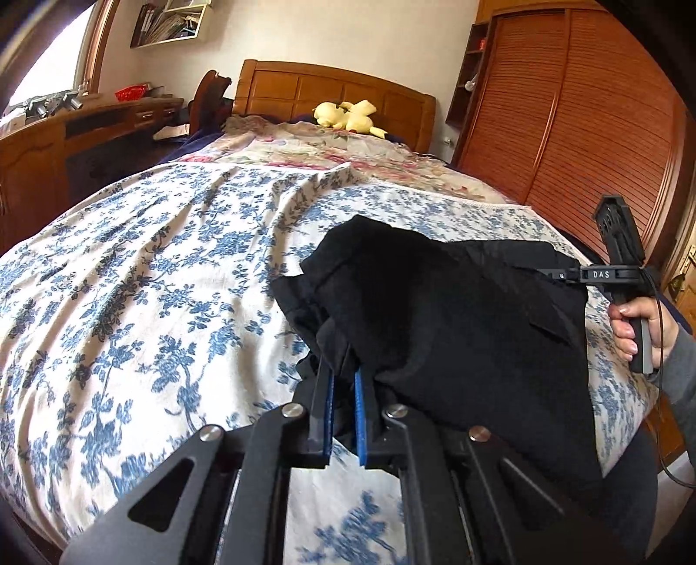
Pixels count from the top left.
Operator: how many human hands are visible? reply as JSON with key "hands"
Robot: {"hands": 1}
Operator: Relative to the camera, is the spot at pixel column 174, row 118 farther off than the spot at pixel column 225, row 423? Return a boolean.
Robot: True
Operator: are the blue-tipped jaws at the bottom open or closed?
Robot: Nearly closed
Operator: What's the camera's distance to the spot at pixel column 337, row 209, in centimeters? Round it.
Robot: About 50 cm from the camera.
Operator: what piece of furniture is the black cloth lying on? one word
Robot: Bed
Operator: What depth would a depth sensor at the camera report for the floral bedspread at column 152, row 283, in centimeters? Round it.
Robot: I'd estimate 23 cm.
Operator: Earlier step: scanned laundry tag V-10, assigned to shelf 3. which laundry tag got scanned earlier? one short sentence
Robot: The scanned laundry tag was V-10.
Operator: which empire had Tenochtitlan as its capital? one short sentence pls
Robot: Tenochtitlan was the capital of the Aztec Empire.
